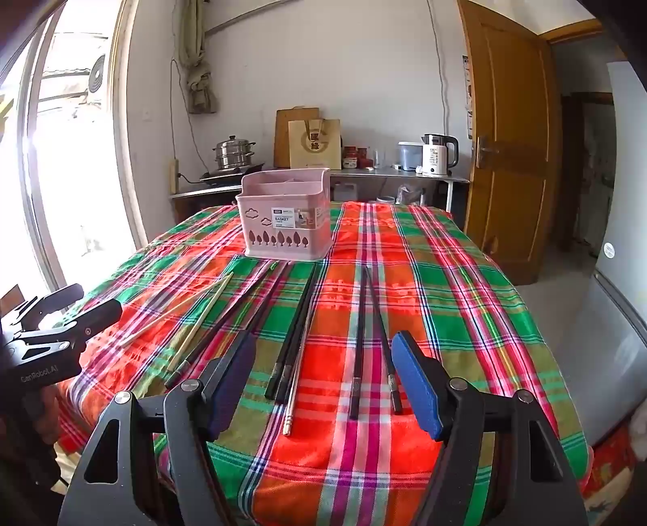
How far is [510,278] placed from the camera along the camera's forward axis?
4.667 feet

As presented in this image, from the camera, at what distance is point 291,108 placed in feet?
4.850

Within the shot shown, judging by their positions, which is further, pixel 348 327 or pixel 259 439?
pixel 348 327

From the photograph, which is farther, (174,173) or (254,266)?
(174,173)

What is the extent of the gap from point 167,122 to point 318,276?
5.396 feet

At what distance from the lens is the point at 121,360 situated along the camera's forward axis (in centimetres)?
20.8

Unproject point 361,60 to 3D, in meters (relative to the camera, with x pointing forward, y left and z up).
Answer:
(1.232, -0.278, 1.443)

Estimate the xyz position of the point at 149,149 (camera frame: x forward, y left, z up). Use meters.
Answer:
(1.124, 1.056, 0.752)

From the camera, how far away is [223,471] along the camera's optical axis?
126 mm

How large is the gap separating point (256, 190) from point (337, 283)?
227 mm

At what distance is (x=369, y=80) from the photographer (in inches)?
51.27

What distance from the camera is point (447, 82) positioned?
118.9cm

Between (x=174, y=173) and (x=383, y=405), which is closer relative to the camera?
(x=383, y=405)

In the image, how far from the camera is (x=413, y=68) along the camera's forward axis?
119.1 centimetres

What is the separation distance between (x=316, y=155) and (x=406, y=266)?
1239mm

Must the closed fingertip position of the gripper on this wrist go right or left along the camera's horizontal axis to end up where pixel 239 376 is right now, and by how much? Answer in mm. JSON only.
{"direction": "left", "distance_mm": 33}

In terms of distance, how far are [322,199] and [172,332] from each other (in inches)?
11.34

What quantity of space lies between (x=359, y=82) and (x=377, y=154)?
0.559 m

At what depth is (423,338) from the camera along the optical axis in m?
0.238

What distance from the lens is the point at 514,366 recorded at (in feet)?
0.587

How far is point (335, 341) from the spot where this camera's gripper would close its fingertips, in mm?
124

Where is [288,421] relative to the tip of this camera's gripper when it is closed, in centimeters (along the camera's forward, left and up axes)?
(3.8, 2.6, -7.9)

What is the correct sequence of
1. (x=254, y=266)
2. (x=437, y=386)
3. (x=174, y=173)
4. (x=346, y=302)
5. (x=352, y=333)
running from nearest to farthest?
(x=437, y=386) → (x=352, y=333) → (x=346, y=302) → (x=254, y=266) → (x=174, y=173)

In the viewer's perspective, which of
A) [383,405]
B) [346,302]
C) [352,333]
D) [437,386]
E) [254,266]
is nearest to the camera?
[437,386]

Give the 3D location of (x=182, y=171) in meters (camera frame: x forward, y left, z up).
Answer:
(1.456, 0.974, 0.704)

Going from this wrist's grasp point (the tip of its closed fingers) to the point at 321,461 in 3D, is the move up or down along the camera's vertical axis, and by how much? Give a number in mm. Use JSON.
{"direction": "down", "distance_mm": 97}

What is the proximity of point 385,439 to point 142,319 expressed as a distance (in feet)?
1.076
